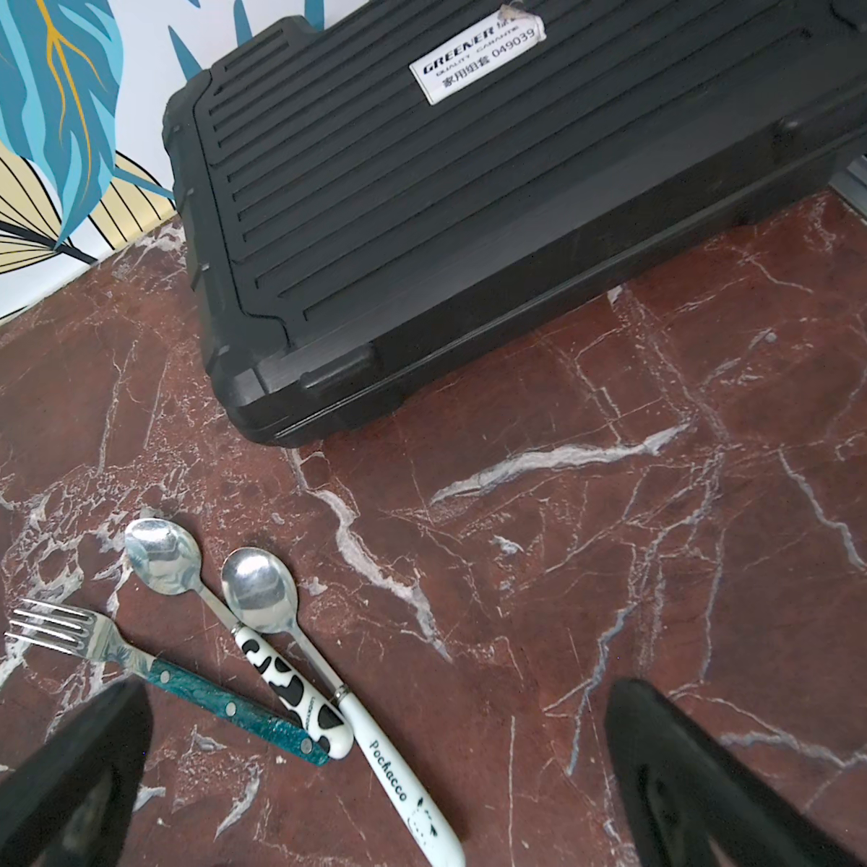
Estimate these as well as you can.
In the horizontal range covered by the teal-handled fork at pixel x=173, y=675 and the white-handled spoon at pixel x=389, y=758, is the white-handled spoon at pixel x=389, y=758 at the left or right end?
right

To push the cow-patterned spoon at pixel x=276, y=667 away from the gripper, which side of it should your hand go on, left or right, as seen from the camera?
right

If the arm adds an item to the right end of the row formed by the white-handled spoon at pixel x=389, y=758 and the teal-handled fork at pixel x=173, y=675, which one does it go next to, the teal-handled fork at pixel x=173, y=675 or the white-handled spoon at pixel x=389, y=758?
the white-handled spoon

